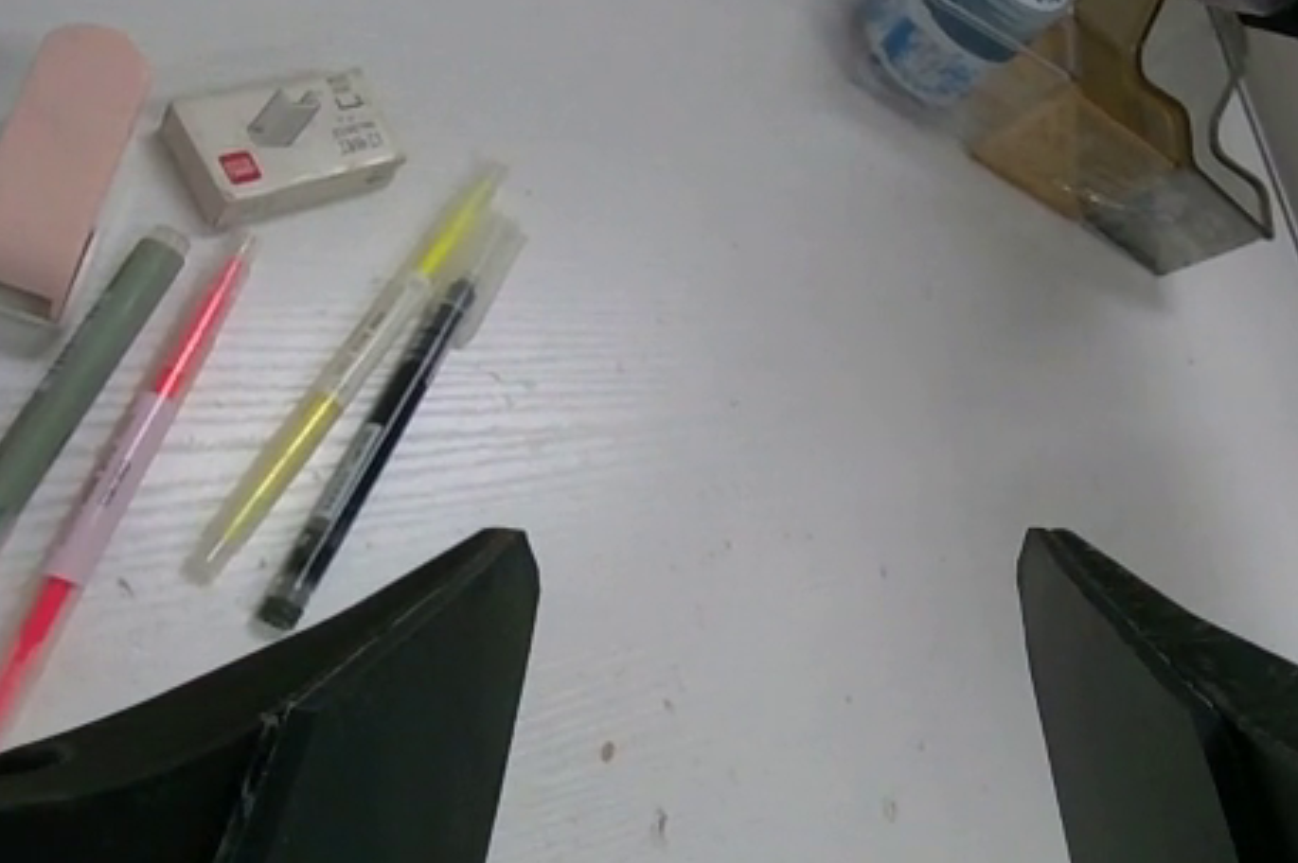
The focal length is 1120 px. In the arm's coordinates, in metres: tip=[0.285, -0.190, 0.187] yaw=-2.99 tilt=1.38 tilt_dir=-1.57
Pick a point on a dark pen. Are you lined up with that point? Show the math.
Dark pen: at (458, 308)
Where the gripper would land if lowered straight down: (359, 740)
Error right in the image ≈ 0.006 m
Error up in the image ≈ 0.126 m
Image right, in the arm's axes = (cos(yaw), sin(yaw)) = (cos(-2.99), sin(-2.99)) = (-0.989, -0.151)
Image up, in the arm's axes = (-sin(yaw), cos(yaw)) = (0.151, -0.989)
Move = error right · image right + error up · image up = 0.006 · (-0.989, -0.151) + 0.126 · (0.151, -0.989) = (0.013, -0.126) m
Target = tip + move = (0.285, -0.190) + (0.013, -0.126) = (0.298, -0.316) m
Distance to move = √(0.013² + (-0.126)²) = 0.127 m
Lined up (within 0.02 m)? 0.127 ≥ 0.02, so no
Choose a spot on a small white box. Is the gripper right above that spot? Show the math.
Small white box: at (302, 143)
Where the gripper would land if lowered straight down: (359, 740)
Error right in the image ≈ -0.046 m
Error up in the image ≈ 0.153 m
Image right, in the arm's axes = (cos(yaw), sin(yaw)) = (cos(-2.99), sin(-2.99)) = (-0.989, -0.151)
Image up, in the arm's axes = (-sin(yaw), cos(yaw)) = (0.151, -0.989)
Move = error right · image right + error up · image up = -0.046 · (-0.989, -0.151) + 0.153 · (0.151, -0.989) = (0.069, -0.144) m
Target = tip + move = (0.285, -0.190) + (0.069, -0.144) = (0.354, -0.334) m
Distance to move = √(0.069² + (-0.144)²) = 0.160 m
Lined up (within 0.02 m)? 0.160 ≥ 0.02, so no
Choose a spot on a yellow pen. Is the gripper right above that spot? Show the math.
Yellow pen: at (401, 299)
Where the gripper would land if lowered straight down: (359, 740)
Error right in the image ≈ -0.011 m (measured parallel to the ground, though from here the point appears right of the landing spot)
Error up in the image ≈ 0.123 m
Image right, in the arm's axes = (cos(yaw), sin(yaw)) = (cos(-2.99), sin(-2.99)) = (-0.989, -0.151)
Image up, in the arm's axes = (-sin(yaw), cos(yaw)) = (0.151, -0.989)
Move = error right · image right + error up · image up = -0.011 · (-0.989, -0.151) + 0.123 · (0.151, -0.989) = (0.029, -0.120) m
Target = tip + move = (0.285, -0.190) + (0.029, -0.120) = (0.314, -0.310) m
Distance to move = √(0.029² + (-0.120)²) = 0.123 m
Lined up (within 0.02 m)? 0.123 ≥ 0.02, so no
